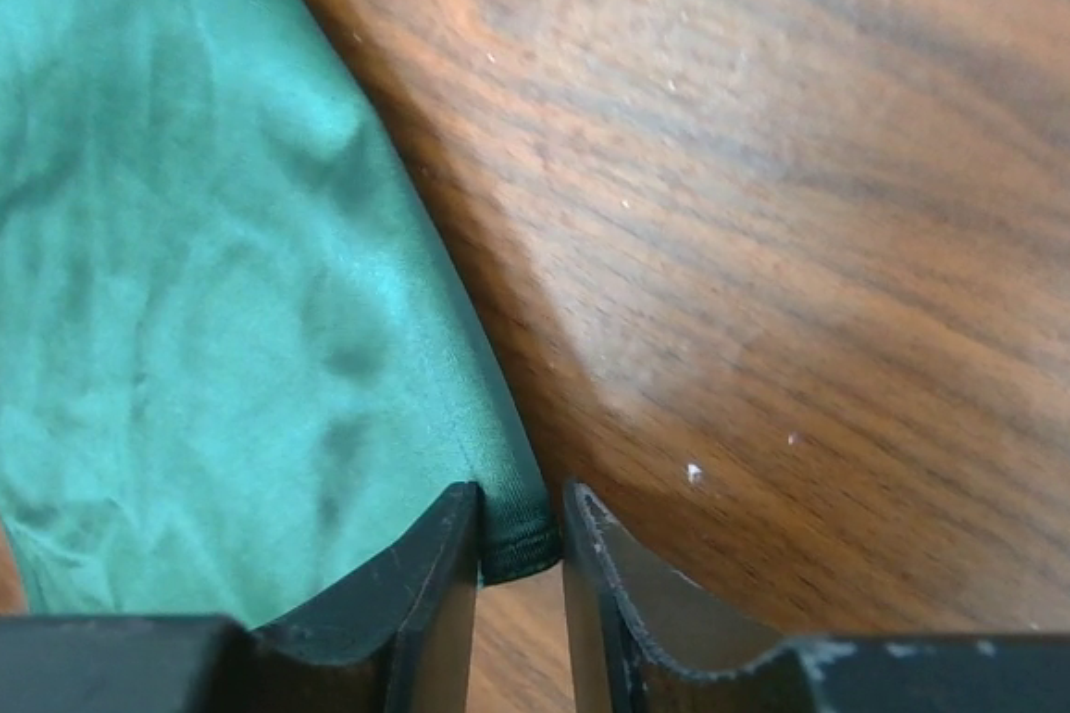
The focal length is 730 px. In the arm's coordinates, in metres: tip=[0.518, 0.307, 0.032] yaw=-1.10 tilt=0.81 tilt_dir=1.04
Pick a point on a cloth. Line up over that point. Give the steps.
Cloth: at (206, 362)
Where the gripper would land: (525, 492)
Error right in the image: about -0.106 m
Error up in the image: about 0.018 m
Image right, in the arm's axes = (cos(yaw), sin(yaw)) = (cos(-1.10), sin(-1.10)) = (0.454, -0.891)
Image up, in the arm's axes = (-sin(yaw), cos(yaw)) = (0.891, 0.454)
Move = error right * image right + error up * image up = -0.106 * (0.454, -0.891) + 0.018 * (0.891, 0.454) = (-0.032, 0.103) m
Goal = tip + move = (0.518, 0.307) + (-0.032, 0.103) = (0.486, 0.410) m
Distance to move = sqrt((-0.032)^2 + 0.103^2) = 0.108 m
Lined up already (within 0.02 m)? 0.108 >= 0.02, so no
